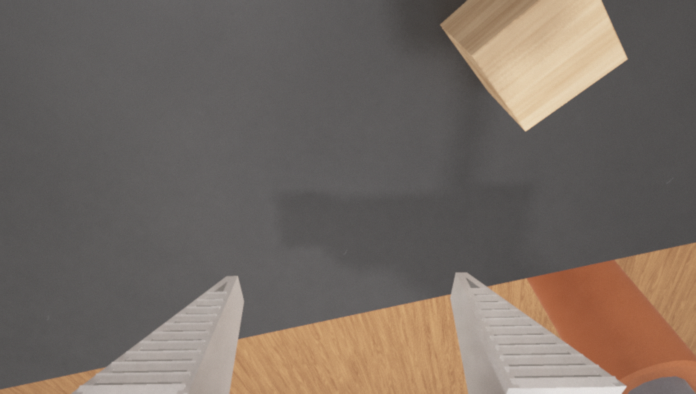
The depth of the block near 535,51 is 13.9 centimetres.
Comparing the spot at pixel 35,281 with the spot at pixel 524,47, the nearer to the camera is the spot at pixel 524,47.
Weighing the spot at pixel 171,192 against the spot at pixel 609,65 for camera distance, the nearer is the spot at pixel 609,65.
